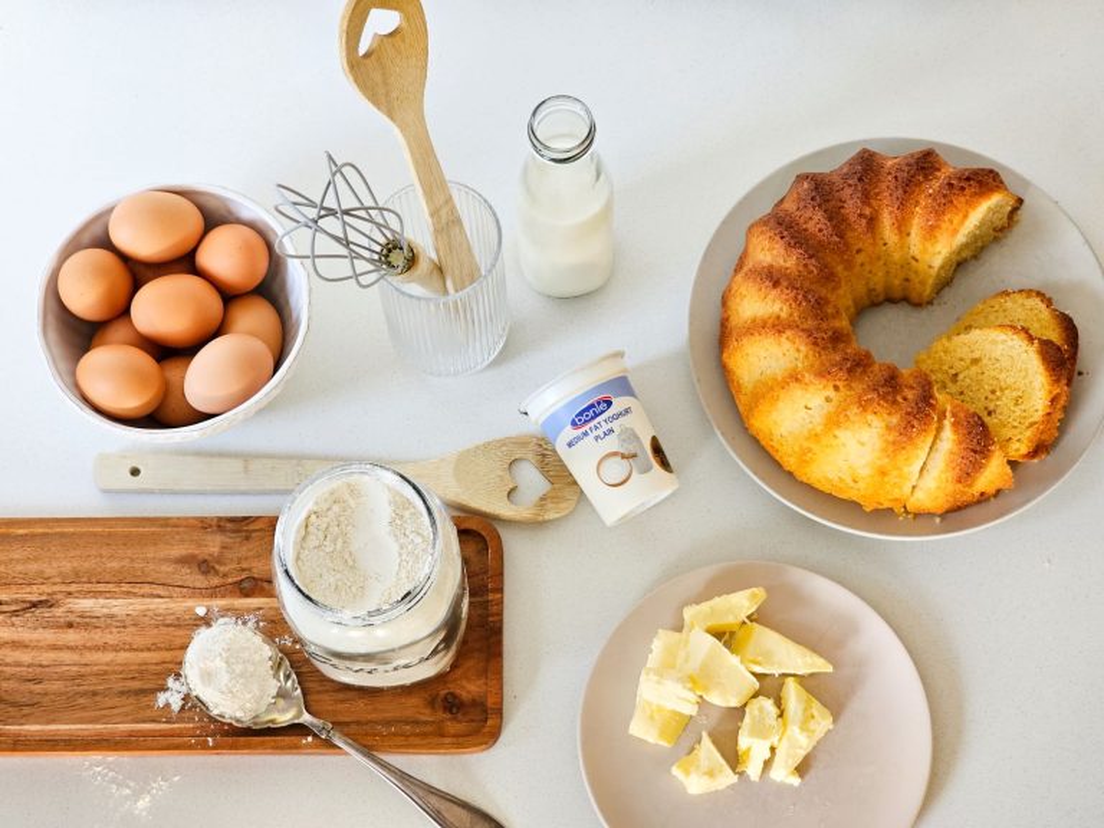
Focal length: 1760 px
Q: Range to the white bowl of eggs at (171,312) (inches)?
A: 40.7 in
Q: The metal spoon at (327,730) and the white ceramic bowl at (79,331): distance (inches)?
A: 11.2 in
Q: What's the camera's distance to the wooden spatula at (283,473) (inches)?
A: 42.3 in
Q: How far apart are the spot at pixel (485,542) and the bundt cake at (821,348) in real space, point to point (inches)?
A: 9.2 in
Q: What's the distance between the wooden spatula at (283,473) and the white bowl of eggs at (171,312) (inches)?
A: 4.7 in
Q: The bundt cake at (821,348) is how far from the camera (inches)?
A: 40.9 in
Q: What's the camera depth reading for the white ceramic bowl at (79,331) (inches)?
A: 41.8 in
